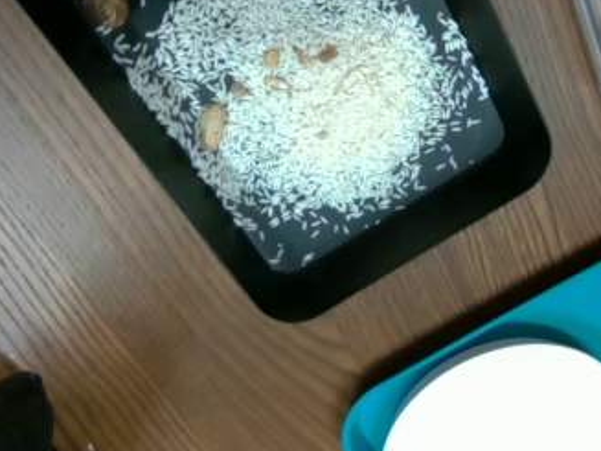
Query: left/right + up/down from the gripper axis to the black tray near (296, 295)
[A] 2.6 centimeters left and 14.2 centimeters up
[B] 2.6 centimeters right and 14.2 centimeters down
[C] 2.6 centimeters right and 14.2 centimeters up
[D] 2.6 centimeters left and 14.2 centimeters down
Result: [D] 2.6 centimeters left and 14.2 centimeters down
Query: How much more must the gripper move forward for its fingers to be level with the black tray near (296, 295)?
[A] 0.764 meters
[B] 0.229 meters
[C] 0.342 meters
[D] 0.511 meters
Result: [B] 0.229 meters
